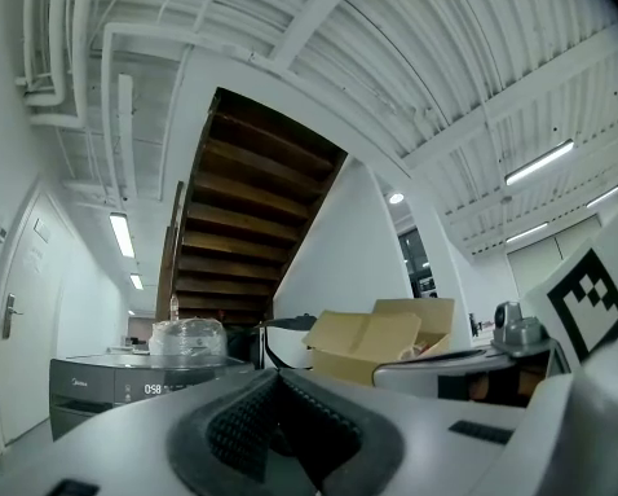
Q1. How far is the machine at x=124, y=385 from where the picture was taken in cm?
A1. 26.5cm

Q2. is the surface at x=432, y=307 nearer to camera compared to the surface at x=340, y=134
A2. Yes

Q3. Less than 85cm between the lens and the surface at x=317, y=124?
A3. No

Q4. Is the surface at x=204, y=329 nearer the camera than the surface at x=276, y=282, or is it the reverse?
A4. The surface at x=204, y=329

